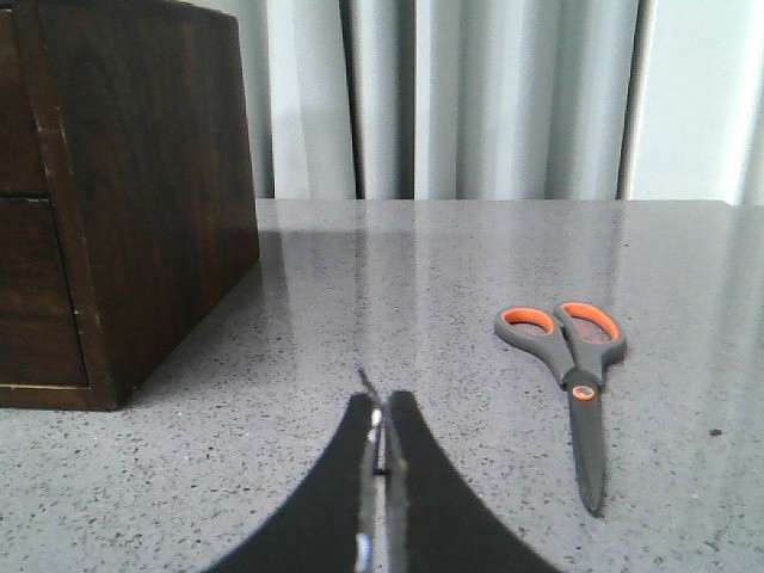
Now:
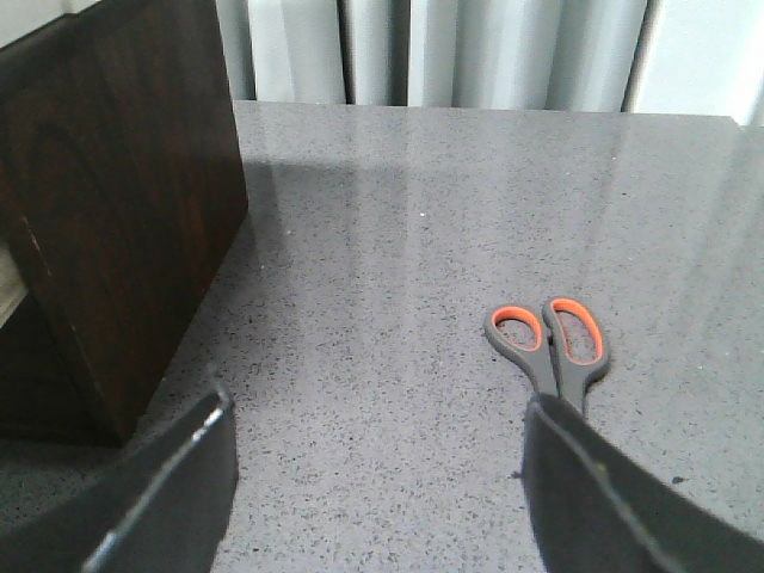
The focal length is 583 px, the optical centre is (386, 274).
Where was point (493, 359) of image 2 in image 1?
[505, 350]
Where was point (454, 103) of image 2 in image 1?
[458, 196]
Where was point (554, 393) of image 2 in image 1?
[570, 364]
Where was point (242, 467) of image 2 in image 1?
[238, 427]
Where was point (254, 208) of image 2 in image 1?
[267, 258]
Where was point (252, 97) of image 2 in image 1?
[271, 195]
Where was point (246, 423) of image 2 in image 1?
[245, 395]
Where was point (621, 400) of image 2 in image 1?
[644, 376]
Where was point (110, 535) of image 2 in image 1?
on the gripper
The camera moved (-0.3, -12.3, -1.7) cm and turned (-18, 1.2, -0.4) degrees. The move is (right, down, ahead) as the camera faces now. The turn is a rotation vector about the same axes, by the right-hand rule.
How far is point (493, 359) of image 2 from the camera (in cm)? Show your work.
Match in image 1: (505, 350)
Lens distortion: small
With the camera's turn undone = (505, 350) rotated by (18, -1.2, 0.4) degrees = (493, 166)
Parallax in y = 166 - 359 = -193 px
Pixels from centre = 166 - 274 = -108 px
Depth = (focal length * move down - pixels from centre * move ahead) / parallax = (583 * (-12.3) - (-108) * (-1.7)) / (-193) = (-7170.9 - 183.6) / (-193) = -7354.5 / (-193) = 38.1 cm
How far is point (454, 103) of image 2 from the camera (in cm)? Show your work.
Match in image 1: (458, 196)
Lens distortion: small
With the camera's turn undone = (458, 196) rotated by (18, -1.2, 0.4) degrees = (453, -5)
Parallax in y = -5 - 103 = -108 px
Pixels from centre = -5 - 274 = -279 px
Depth = (focal length * move down - pixels from centre * move ahead) / parallax = (583 * (-12.3) - (-279) * (-1.7)) / (-108) = (-7170.9 - 474.3) / (-108) = -7645.2 / (-108) = 70.8 cm
